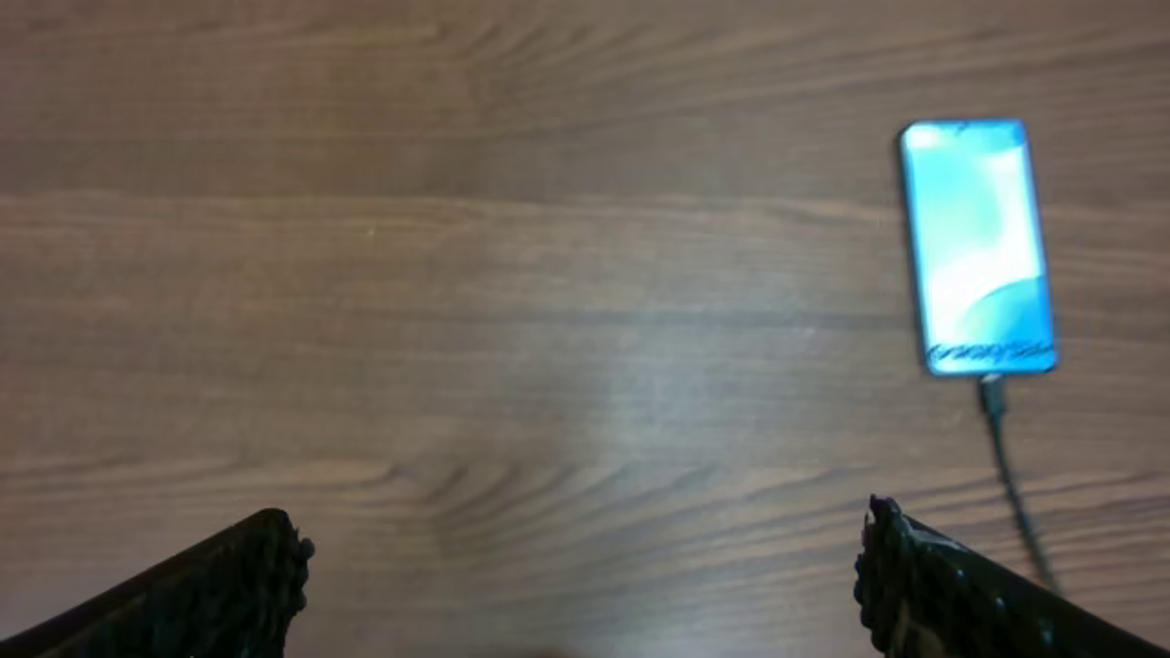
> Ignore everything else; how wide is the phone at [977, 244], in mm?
78 mm
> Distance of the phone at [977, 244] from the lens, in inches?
14.0 in, roughly.
